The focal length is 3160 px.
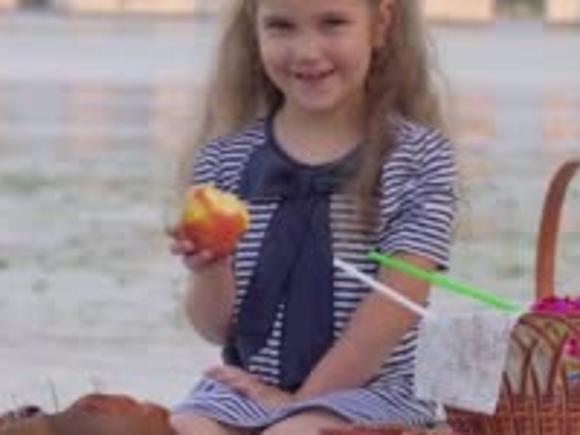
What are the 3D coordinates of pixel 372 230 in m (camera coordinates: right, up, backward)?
(0.16, -0.02, -6.04)

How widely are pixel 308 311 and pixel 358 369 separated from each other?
199mm

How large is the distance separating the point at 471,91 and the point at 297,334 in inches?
1036

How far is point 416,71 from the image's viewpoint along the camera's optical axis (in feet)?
20.2

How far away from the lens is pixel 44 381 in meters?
8.78

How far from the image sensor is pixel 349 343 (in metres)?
5.87

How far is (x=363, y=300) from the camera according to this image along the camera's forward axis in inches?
234

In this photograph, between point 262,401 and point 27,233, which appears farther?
point 27,233

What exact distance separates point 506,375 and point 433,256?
0.39m

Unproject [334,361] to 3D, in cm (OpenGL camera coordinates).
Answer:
(8, -27, -588)

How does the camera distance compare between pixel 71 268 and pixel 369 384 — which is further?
pixel 71 268

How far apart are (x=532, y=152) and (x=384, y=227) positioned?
47.4ft

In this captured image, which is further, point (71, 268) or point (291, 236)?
point (71, 268)

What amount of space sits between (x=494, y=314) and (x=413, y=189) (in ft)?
1.51

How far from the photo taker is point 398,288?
5910 mm

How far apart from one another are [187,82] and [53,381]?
2574 cm

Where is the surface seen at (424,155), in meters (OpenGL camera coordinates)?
(0.26, 0.12, -6.07)

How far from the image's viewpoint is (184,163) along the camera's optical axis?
20.7 feet

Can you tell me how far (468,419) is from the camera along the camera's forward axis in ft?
19.1

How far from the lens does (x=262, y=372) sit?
608 cm

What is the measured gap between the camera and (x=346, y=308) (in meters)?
6.03
